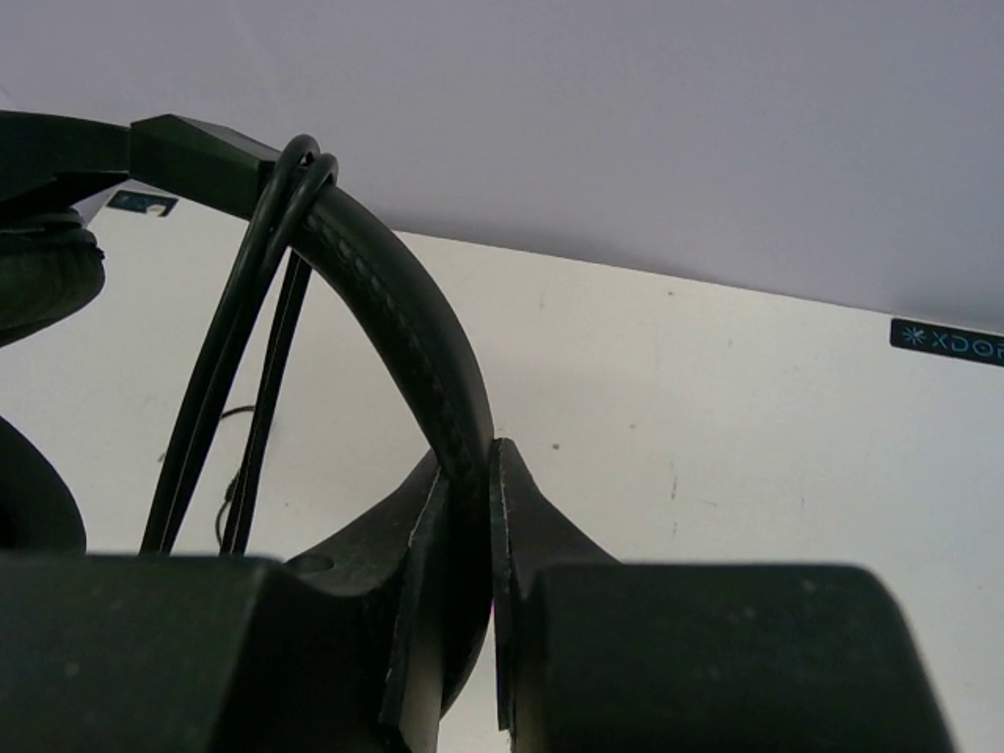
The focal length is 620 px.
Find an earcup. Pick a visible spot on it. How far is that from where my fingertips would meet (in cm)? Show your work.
Where the fingertips would meet: at (476, 454), depth ~ 14.9 cm
Earcup: at (50, 258), depth ~ 12.2 cm
Ahead = object depth - fingertip depth = 12.2 - 14.9 = -2.7 cm
Right of the fingertips ~ -8.4 cm
Down from the fingertips ~ -4.2 cm
Total distance = sqrt(ahead**2 + right**2 + down**2) = sqrt((-2.7)**2 + (-8.4)**2 + (-4.2)**2) = 9.8 cm
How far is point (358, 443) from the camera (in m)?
0.61
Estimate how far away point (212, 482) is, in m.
0.61
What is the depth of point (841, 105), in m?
0.44
